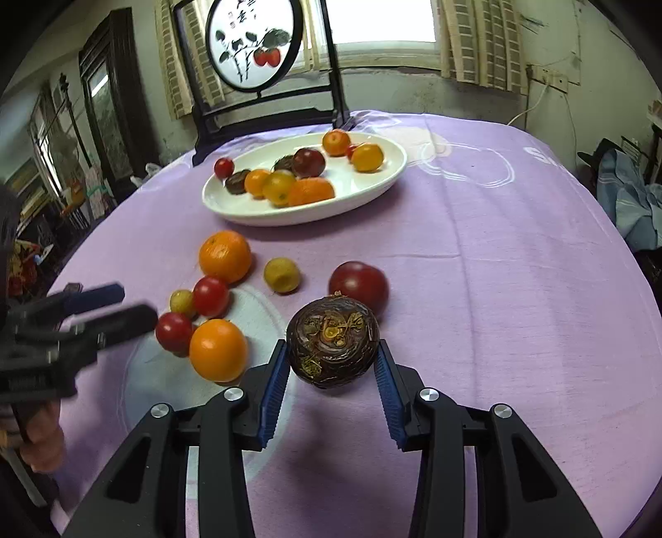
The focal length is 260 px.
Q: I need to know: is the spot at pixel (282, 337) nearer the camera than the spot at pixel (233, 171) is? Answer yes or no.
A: Yes
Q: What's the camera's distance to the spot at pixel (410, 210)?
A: Around 240 millimetres
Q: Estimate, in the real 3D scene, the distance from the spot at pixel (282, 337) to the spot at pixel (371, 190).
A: Around 142 millimetres
